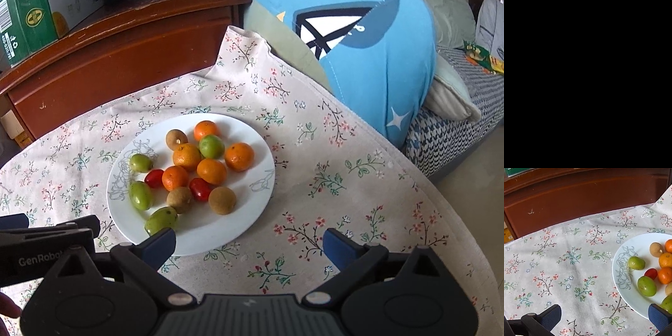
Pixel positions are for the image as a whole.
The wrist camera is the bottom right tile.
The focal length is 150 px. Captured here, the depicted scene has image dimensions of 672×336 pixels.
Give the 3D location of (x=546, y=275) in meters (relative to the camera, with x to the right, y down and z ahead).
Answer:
(-0.081, 0.045, 0.276)

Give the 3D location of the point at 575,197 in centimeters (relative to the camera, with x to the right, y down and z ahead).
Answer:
(-3.1, -12.8, 32.4)

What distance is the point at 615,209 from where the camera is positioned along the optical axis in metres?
0.38

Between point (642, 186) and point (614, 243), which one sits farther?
point (642, 186)

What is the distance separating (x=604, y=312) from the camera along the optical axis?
21.3 centimetres

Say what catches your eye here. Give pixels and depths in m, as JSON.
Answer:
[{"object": "brown wooden cabinet", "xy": [581, 193], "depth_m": 0.322}, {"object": "floral tablecloth", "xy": [550, 272], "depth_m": 0.279}]

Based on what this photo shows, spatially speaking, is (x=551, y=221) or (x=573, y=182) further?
(x=551, y=221)

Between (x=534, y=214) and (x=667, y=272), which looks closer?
(x=667, y=272)

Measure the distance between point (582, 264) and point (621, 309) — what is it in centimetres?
11.5

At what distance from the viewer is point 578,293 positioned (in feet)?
0.79

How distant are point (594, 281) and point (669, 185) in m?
0.35

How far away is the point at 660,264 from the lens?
243 millimetres

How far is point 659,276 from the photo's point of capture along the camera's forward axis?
222mm

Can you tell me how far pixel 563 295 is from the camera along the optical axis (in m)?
0.24

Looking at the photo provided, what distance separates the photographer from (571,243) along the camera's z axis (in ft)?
1.07

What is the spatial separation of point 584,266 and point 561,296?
7.3 cm

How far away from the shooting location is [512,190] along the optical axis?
0.838ft

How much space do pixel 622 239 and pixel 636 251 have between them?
0.05 metres
